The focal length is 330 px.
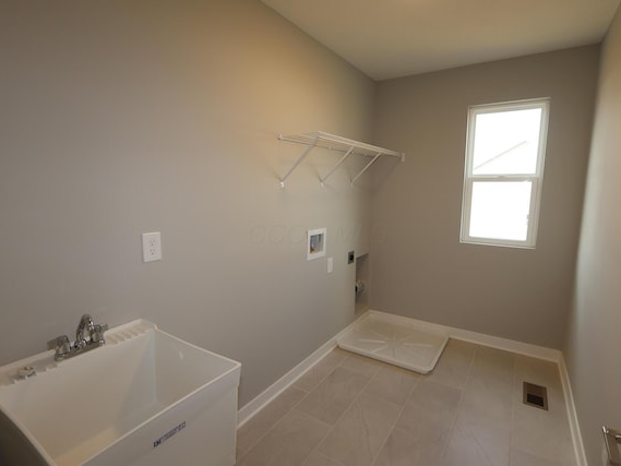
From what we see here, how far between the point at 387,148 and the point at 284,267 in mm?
1817

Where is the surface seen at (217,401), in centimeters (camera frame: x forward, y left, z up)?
(111, 31, -57)

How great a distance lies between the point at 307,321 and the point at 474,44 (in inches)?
98.0

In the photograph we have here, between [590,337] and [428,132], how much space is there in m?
2.10

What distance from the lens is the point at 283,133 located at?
2160 millimetres

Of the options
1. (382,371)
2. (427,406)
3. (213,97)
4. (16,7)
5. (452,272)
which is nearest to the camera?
(16,7)

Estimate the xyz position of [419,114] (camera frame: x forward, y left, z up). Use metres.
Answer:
(3.16, -1.06, 1.16)

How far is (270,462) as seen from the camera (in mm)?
1765

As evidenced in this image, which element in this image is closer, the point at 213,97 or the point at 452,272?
the point at 213,97

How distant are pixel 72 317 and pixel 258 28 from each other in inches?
69.3

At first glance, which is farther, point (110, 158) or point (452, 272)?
point (452, 272)

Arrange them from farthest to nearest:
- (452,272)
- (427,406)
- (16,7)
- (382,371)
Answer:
(452,272), (382,371), (427,406), (16,7)

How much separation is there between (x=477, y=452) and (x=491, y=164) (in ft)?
7.53

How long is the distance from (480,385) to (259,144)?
2382 millimetres

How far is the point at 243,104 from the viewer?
1.87 meters

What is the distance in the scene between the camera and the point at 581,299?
7.09ft

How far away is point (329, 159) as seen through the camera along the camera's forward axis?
8.78 feet

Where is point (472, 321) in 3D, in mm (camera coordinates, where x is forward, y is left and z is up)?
(3133, -1563, -853)

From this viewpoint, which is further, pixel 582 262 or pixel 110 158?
pixel 582 262

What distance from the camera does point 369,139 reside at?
337cm

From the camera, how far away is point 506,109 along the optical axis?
285cm

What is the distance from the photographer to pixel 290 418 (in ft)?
6.88

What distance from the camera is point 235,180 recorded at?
1.87 m
